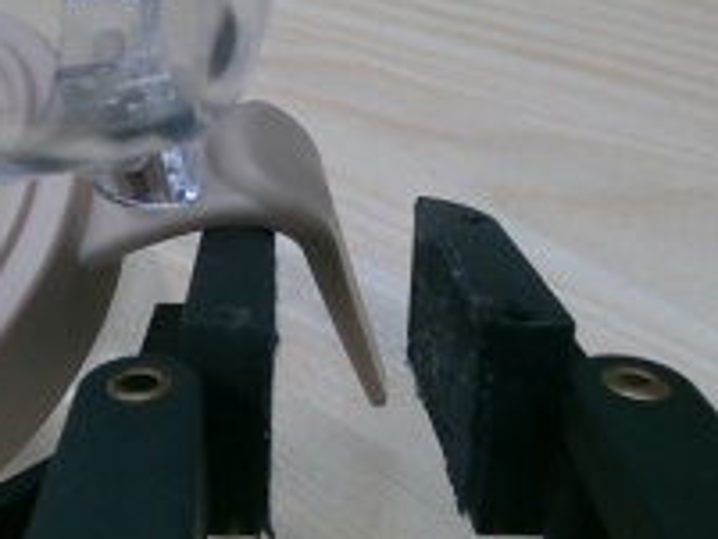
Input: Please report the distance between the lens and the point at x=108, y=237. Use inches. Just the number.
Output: 2.9
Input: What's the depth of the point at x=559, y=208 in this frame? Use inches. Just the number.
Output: 7.5
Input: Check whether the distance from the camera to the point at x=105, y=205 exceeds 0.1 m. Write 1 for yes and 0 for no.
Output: 0
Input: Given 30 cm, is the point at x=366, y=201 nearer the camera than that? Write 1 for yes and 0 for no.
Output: 1
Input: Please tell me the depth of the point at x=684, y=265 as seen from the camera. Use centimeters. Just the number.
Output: 18.0
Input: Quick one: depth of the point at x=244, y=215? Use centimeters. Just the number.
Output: 7.5
